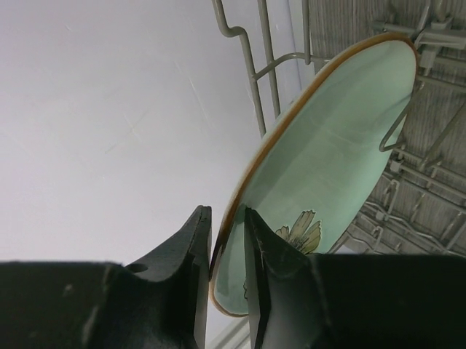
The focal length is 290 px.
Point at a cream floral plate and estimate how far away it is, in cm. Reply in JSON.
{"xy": [316, 167], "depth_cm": 17.0}
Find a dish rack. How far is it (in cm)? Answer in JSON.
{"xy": [416, 183], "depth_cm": 25.2}
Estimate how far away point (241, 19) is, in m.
0.238
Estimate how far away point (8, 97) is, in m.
0.171
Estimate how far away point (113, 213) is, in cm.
24.8
